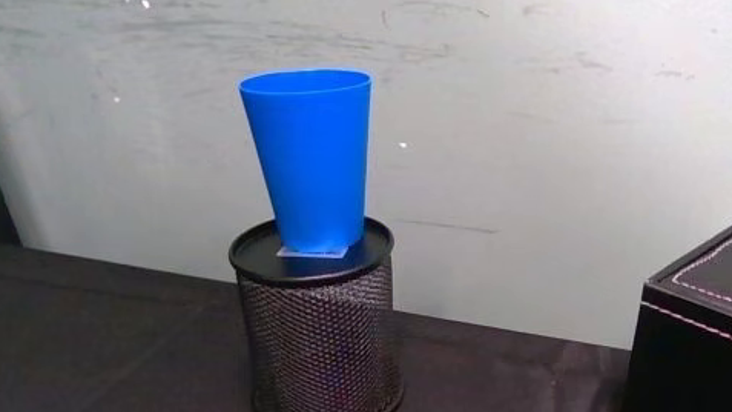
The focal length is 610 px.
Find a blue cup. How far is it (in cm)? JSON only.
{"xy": [307, 116], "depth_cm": 26.8}
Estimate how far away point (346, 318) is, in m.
0.292
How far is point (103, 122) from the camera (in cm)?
81.6
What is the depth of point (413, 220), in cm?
70.9
